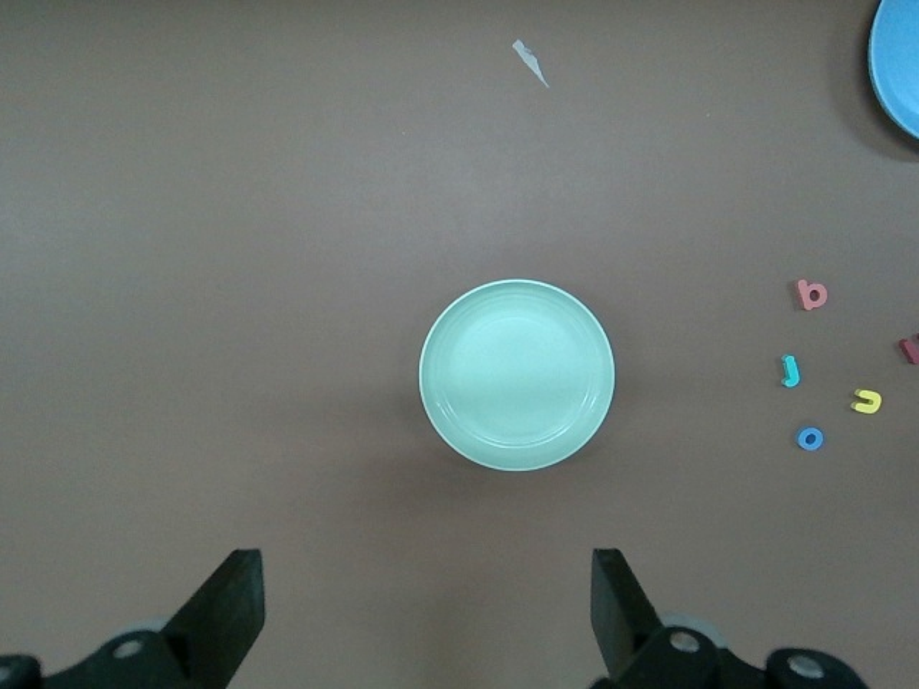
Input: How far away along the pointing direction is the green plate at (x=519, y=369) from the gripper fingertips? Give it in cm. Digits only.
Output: 42
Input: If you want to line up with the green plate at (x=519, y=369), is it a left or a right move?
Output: right
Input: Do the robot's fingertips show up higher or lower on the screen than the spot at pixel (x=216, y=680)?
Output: higher
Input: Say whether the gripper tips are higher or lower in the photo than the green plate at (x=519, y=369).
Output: lower
